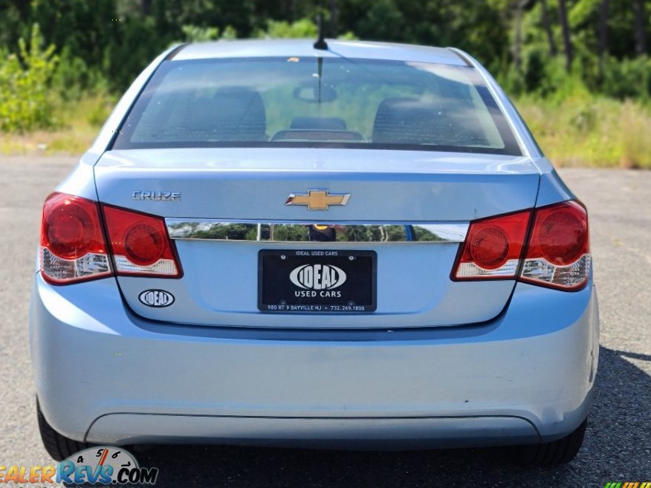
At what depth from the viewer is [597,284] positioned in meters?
6.62

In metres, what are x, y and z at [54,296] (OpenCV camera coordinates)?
(-0.82, 0.16, 2.75)

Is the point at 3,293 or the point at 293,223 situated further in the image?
the point at 3,293

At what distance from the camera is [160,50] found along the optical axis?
38.2 meters

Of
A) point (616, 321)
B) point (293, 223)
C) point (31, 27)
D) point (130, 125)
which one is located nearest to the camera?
point (293, 223)

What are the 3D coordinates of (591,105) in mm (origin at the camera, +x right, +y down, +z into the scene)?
(6798, -3546, 23389)

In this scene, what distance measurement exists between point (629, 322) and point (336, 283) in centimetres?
346

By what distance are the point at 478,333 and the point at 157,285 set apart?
0.95 metres

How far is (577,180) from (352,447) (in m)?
10.8

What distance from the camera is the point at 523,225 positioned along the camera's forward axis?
8.92ft

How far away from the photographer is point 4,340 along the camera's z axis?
5.03 m

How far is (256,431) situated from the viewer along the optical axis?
8.74 ft

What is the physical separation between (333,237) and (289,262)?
0.15 metres

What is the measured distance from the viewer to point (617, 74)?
4407cm

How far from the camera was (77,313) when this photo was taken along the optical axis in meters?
2.69

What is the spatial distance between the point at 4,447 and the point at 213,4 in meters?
48.1

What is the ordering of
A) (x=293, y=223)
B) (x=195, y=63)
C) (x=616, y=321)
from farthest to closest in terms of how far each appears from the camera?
(x=616, y=321) → (x=195, y=63) → (x=293, y=223)

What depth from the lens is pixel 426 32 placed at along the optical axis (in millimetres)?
52359

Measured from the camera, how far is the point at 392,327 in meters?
2.68

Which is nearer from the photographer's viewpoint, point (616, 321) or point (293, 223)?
point (293, 223)

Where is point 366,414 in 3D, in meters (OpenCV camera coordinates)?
(0.12, 0.49, 2.64)

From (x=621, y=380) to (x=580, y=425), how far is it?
4.75 ft

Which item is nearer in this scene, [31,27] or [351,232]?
[351,232]
